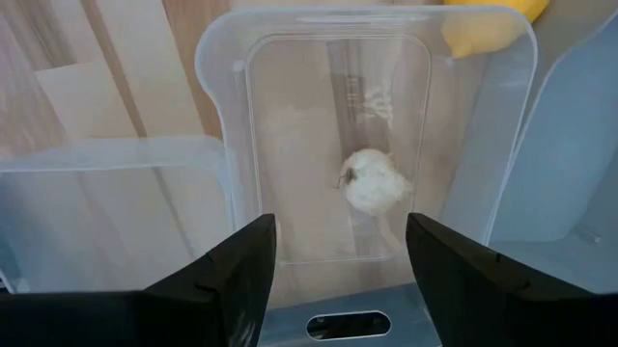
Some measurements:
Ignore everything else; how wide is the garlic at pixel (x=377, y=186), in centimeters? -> I'd say 4 cm.
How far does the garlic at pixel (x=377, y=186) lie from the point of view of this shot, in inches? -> Roughly 8 in.
